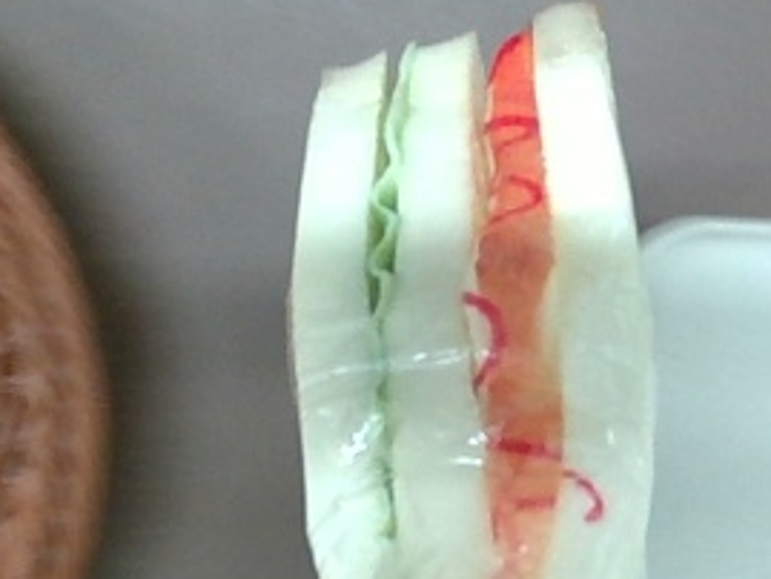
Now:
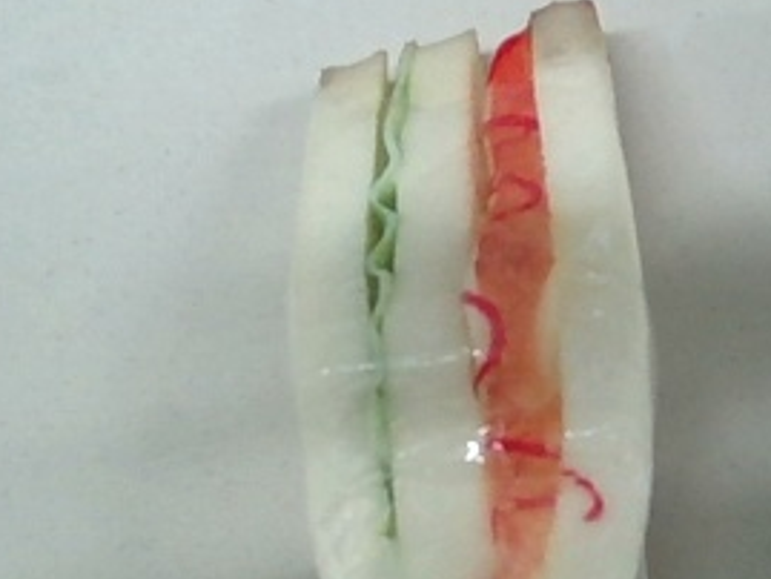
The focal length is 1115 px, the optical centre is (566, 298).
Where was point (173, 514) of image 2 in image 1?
out of view
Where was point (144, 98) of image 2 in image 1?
out of view
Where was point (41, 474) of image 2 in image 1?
out of view
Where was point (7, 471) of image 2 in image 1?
[766, 544]
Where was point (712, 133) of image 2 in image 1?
out of view
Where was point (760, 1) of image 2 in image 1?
out of view
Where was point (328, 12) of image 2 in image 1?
out of view
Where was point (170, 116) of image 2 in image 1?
out of view
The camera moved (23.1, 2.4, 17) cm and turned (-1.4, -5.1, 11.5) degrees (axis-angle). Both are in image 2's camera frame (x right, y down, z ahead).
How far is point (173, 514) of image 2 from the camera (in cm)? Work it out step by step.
Match in image 1: out of view, so can't triangulate
Estimated depth ≈ 22.0 cm
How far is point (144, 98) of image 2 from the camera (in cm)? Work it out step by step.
Match in image 1: out of view, so can't triangulate
Estimated depth ≈ 20.7 cm
